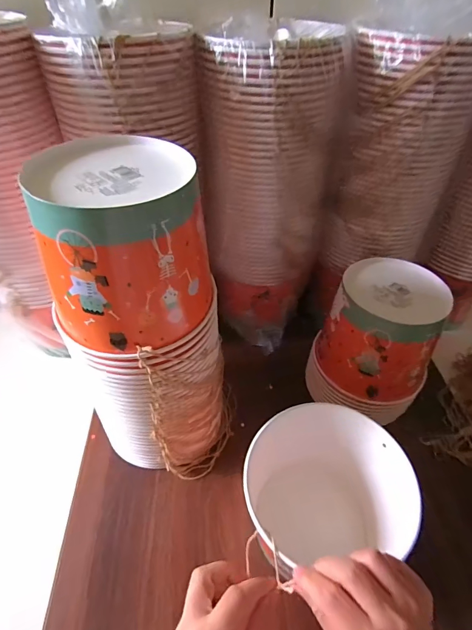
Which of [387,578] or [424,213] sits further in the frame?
[424,213]

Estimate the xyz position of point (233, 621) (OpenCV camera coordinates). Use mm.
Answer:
(-2, 223, 261)

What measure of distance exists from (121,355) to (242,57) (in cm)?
31.1

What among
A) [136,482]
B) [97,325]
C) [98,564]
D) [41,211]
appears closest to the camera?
[41,211]

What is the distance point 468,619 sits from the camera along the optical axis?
1.324ft

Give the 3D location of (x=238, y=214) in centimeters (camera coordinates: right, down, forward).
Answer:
(0.4, -13.2, 47.0)

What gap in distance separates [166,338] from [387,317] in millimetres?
260

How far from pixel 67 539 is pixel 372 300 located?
0.47m

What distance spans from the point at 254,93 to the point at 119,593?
0.55 meters

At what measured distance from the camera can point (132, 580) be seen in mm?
396

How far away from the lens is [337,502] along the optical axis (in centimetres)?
44.2

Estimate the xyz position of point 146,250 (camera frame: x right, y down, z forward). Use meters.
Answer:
(-0.066, -0.047, 0.263)

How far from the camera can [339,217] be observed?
20.36 inches

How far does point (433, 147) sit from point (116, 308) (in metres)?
0.41

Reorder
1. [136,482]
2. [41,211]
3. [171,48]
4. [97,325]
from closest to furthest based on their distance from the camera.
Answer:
[41,211], [97,325], [171,48], [136,482]

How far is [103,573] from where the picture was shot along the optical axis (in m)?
0.40

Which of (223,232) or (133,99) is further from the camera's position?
(223,232)

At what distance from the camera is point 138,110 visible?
1.219ft

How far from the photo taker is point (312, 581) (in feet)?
0.86

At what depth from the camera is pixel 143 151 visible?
31.6 centimetres

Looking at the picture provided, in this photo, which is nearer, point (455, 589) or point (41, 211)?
point (41, 211)

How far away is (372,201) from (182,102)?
0.27 meters

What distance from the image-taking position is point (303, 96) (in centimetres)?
37.6
